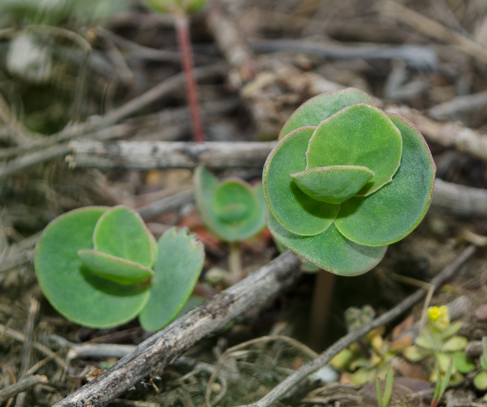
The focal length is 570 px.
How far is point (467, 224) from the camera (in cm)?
16.5
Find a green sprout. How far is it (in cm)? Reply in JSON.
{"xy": [345, 181], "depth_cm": 10.7}
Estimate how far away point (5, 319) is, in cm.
14.3
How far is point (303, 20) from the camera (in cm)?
23.7
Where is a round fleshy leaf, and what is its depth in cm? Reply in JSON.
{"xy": [393, 196], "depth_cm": 11.4}
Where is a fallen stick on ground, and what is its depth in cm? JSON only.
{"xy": [168, 155], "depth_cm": 14.8}
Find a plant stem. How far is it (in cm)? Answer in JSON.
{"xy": [189, 76], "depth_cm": 18.3}
